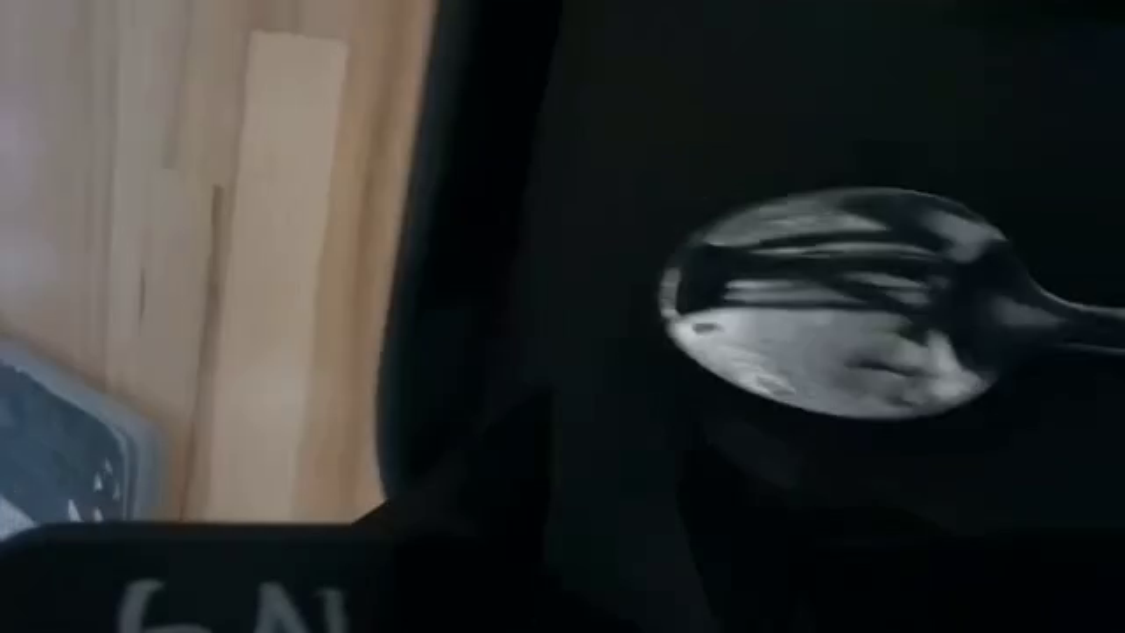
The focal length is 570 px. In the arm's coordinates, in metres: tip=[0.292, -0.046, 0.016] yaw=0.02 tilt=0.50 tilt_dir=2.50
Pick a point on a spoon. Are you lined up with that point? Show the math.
Spoon: at (844, 326)
Spot straight below the gripper: (657, 397)
Error right in the picture ≈ 0.040 m
Error up in the picture ≈ 0.018 m
Picture right, in the arm's axes = (cos(yaw), sin(yaw)) = (cos(0.02), sin(0.02)) = (1.000, 0.020)
Picture up, in the arm's axes = (-sin(yaw), cos(yaw)) = (-0.020, 1.000)
Move = error right · picture right + error up · picture up = 0.040 · (1.000, 0.020) + 0.018 · (-0.020, 1.000) = (0.040, 0.019) m
Goal = tip + move = (0.292, -0.046) + (0.040, 0.019) = (0.332, -0.027) m
Length of the move = √(0.040² + 0.019²) = 0.044 m
Lined up (within 0.02 m)? 0.044 ≥ 0.02, so no
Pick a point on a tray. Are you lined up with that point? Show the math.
Tray: at (475, 264)
Spot straight below the gripper: (657, 397)
Error right in the picture ≈ -0.045 m
Error up in the picture ≈ 0.032 m
Picture right, in the arm's axes = (cos(yaw), sin(yaw)) = (cos(0.02), sin(0.02)) = (1.000, 0.020)
Picture up, in the arm's axes = (-sin(yaw), cos(yaw)) = (-0.020, 1.000)
Move = error right · picture right + error up · picture up = -0.045 · (1.000, 0.020) + 0.032 · (-0.020, 1.000) = (-0.046, 0.031) m
Goal = tip + move = (0.292, -0.046) + (-0.046, 0.031) = (0.246, -0.015) m
Length of the move = √((-0.046)² + 0.031²) = 0.055 m
Lined up (within 0.02 m)? 0.055 ≥ 0.02, so no
